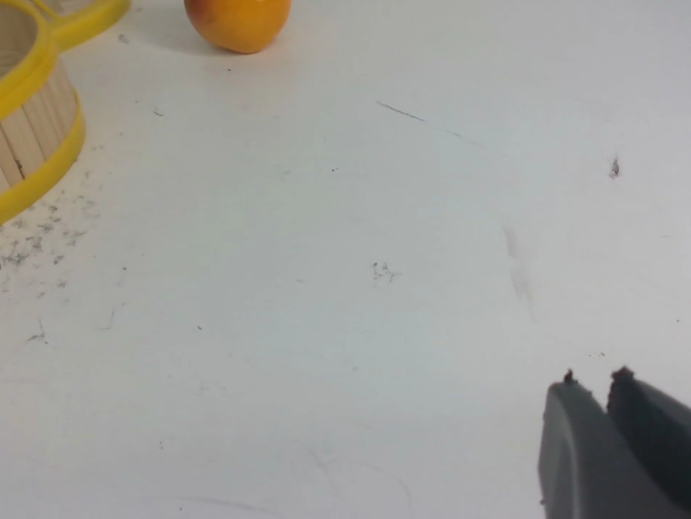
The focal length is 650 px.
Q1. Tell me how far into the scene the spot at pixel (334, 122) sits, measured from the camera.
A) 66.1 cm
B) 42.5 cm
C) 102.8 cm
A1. B

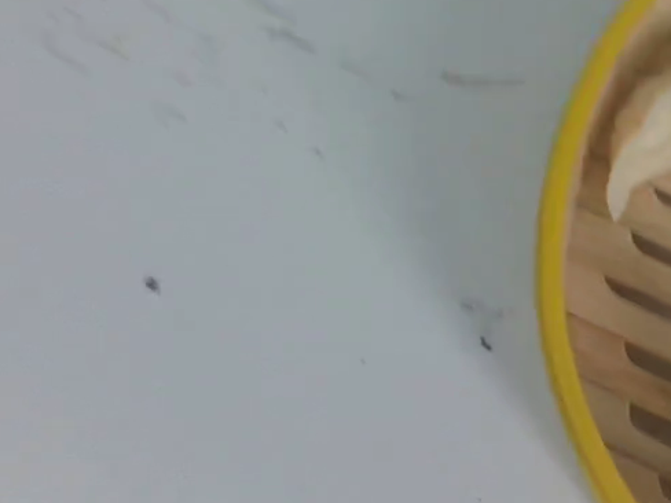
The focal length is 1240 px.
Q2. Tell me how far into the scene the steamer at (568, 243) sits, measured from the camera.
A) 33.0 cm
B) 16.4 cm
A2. A

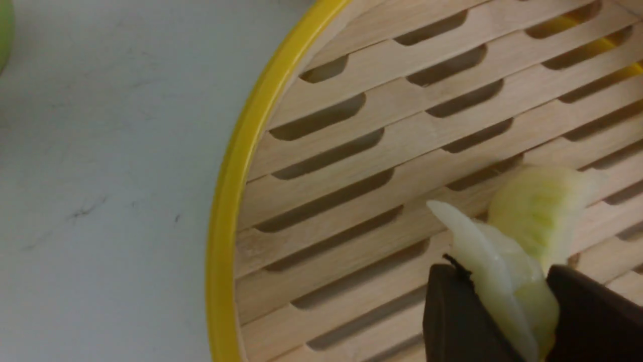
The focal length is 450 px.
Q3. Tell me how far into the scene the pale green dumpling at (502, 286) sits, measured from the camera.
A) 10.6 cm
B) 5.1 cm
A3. A

